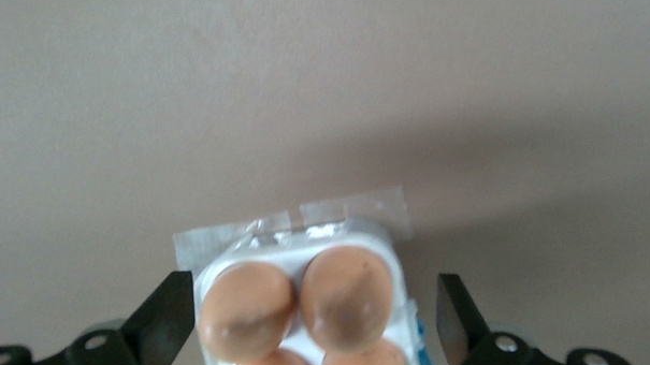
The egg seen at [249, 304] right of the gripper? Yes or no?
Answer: No
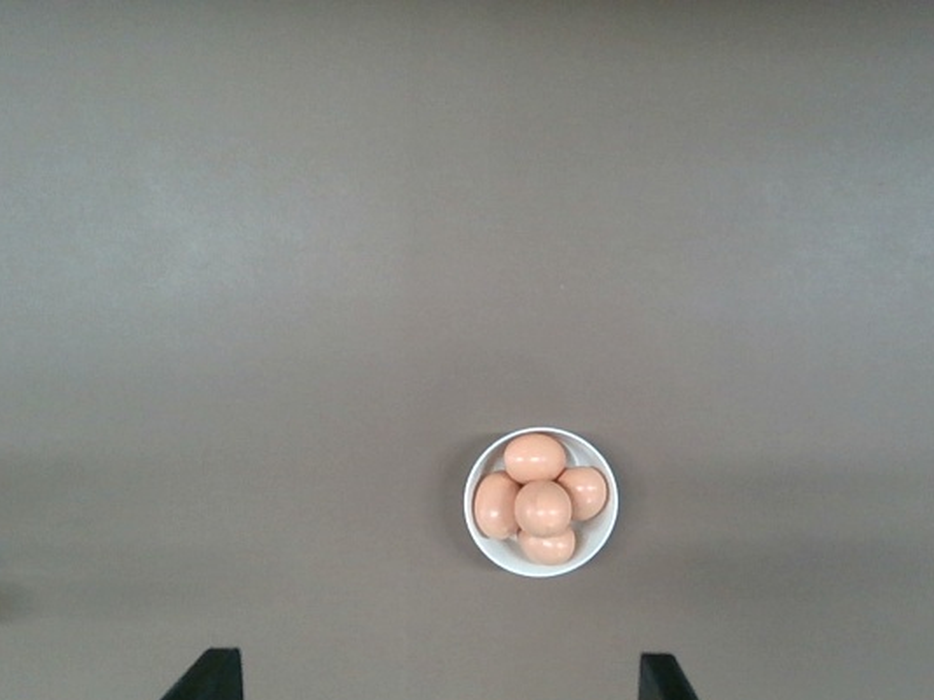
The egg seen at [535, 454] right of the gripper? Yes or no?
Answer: Yes
